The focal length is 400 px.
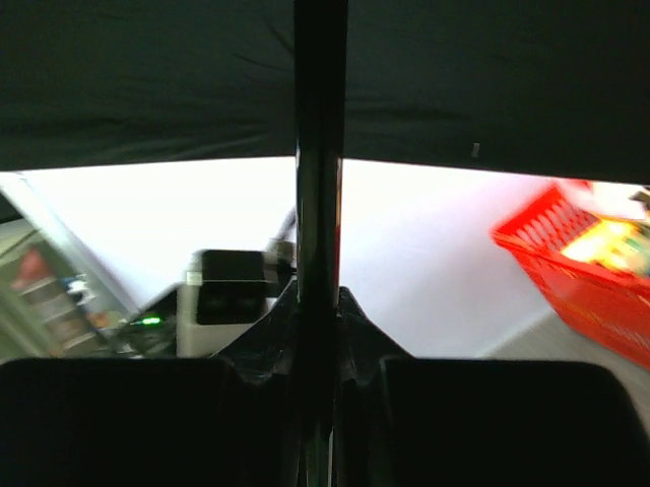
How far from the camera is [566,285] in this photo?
0.60m

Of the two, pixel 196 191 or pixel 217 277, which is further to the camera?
pixel 196 191

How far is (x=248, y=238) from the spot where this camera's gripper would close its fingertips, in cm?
64.9

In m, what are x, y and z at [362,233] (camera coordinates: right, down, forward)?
(0.072, -0.019, 0.807)

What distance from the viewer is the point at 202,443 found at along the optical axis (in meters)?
0.04

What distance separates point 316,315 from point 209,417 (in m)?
0.07

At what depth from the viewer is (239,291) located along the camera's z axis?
224 mm

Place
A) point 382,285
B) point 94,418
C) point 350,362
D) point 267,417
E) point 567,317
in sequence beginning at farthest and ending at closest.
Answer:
point 382,285 → point 567,317 → point 350,362 → point 267,417 → point 94,418

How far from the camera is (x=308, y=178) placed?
3.67 inches

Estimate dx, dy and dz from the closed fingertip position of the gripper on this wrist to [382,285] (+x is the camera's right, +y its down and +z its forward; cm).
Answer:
(12.0, 7.2, 69.1)

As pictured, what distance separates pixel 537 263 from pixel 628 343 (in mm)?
163

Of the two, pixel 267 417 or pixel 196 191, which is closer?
pixel 267 417

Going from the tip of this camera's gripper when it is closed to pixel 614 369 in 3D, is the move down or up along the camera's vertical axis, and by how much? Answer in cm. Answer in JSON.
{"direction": "down", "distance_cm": 18.1}

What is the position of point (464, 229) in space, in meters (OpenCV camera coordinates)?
(0.285, -0.027, 0.819)

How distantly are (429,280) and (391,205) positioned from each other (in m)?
0.18

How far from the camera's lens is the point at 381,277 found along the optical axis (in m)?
0.83

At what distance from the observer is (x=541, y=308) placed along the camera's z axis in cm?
81.7

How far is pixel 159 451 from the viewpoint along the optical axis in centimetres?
3.0

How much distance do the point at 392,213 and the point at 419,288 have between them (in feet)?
0.58

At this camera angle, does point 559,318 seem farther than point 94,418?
Yes

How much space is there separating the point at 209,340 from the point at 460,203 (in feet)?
2.19

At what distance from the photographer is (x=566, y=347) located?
2.305 ft

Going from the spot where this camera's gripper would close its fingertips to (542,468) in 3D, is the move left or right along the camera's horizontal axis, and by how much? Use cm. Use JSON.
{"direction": "right", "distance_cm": 1.9}

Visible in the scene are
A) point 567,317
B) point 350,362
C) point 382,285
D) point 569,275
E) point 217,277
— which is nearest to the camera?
point 350,362

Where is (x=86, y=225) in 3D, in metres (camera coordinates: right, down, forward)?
(-0.462, -0.033, 0.761)

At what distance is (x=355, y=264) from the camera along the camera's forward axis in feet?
2.70
